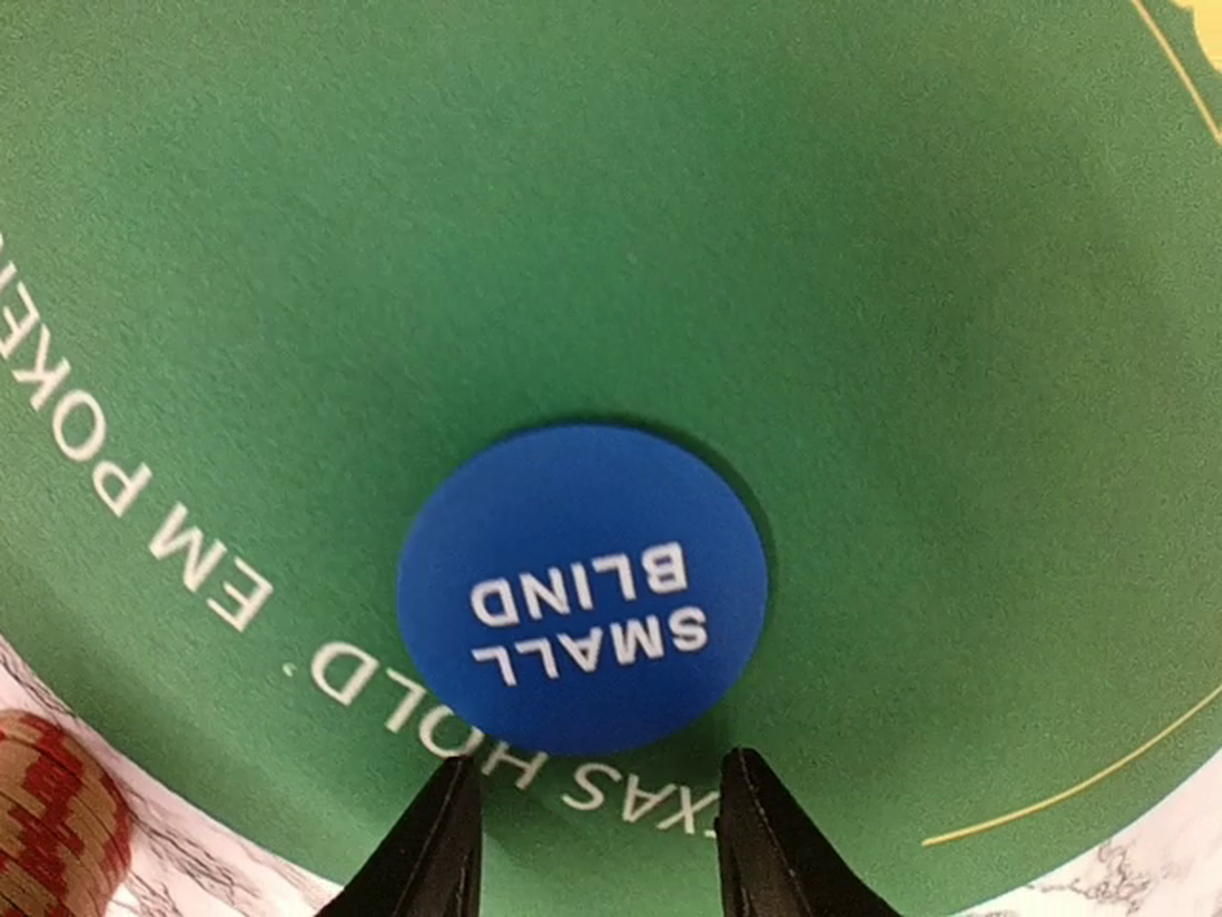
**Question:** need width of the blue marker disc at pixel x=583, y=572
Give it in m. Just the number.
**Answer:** 0.048

